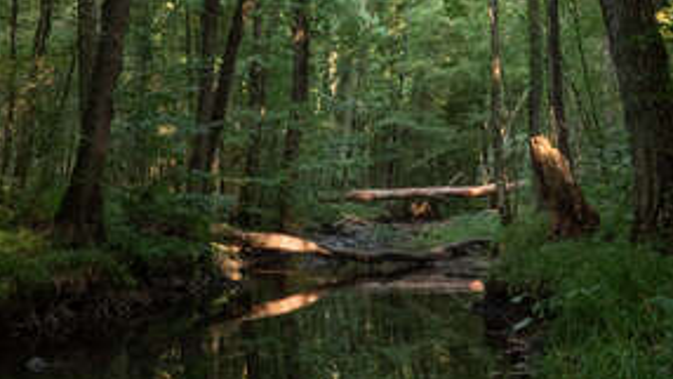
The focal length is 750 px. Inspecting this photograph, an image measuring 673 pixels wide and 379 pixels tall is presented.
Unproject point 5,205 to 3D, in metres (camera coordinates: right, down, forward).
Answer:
(-5.08, 0.25, 11.57)

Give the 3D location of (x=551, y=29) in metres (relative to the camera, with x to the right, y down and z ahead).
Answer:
(4.14, -3.08, 14.39)

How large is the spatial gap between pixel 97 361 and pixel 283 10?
11.4 m

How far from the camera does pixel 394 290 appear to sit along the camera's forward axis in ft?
46.3

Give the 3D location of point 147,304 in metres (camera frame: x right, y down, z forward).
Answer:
(-2.91, 1.77, 11.60)

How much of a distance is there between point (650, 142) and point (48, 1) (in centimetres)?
1073

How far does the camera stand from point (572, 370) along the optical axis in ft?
17.5

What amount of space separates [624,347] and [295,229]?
1459 centimetres

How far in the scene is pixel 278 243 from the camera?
17009 millimetres

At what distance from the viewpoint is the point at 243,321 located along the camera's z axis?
10902mm

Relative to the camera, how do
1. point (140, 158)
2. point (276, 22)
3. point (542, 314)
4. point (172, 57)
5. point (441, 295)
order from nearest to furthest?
point (542, 314) → point (441, 295) → point (140, 158) → point (276, 22) → point (172, 57)

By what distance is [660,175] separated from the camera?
708cm

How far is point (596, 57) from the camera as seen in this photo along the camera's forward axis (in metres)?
29.6

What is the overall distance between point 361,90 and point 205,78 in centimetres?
1752

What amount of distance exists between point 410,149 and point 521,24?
1044 centimetres

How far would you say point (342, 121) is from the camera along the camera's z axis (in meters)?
33.6

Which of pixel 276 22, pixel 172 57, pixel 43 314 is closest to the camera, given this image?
pixel 43 314

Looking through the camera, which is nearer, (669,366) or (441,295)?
(669,366)

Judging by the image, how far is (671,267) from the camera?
6074 millimetres

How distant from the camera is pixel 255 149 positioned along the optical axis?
56.0ft

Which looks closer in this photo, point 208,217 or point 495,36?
point 208,217

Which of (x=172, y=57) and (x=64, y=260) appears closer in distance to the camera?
(x=64, y=260)

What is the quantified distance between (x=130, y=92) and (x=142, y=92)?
24 cm
